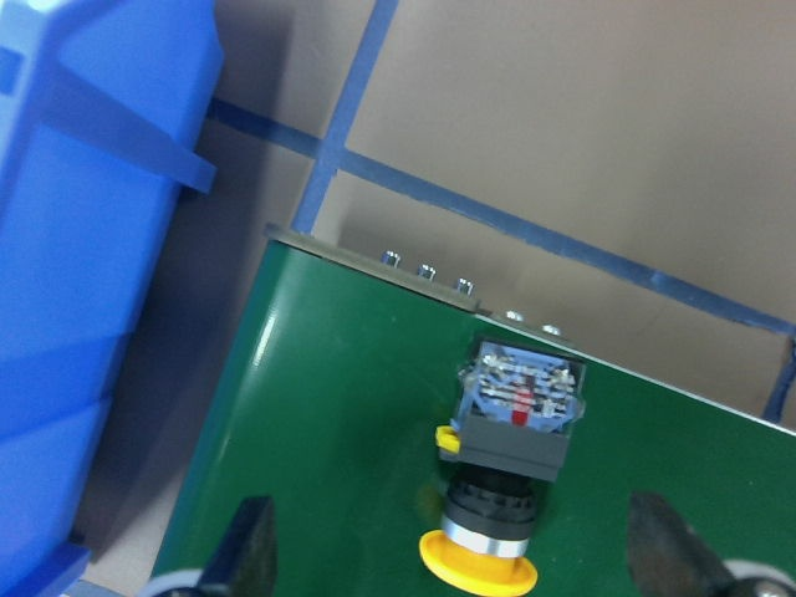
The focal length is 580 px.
Prompt: side-to-side offset of the blue bin at (108, 80) from fingertips
In mm, please. Reply in plain English.
Response: 96mm to the left.

Prompt: Would moving the gripper 34mm in its pointing direction leave it still before the blue bin at (108, 80)? Reply YES or NO.
Response: NO

Prompt: In the camera's picture, would you move the gripper up or down to point at the blue bin at (108, 80)? Reply in plain English.
Response: Camera frame says up.

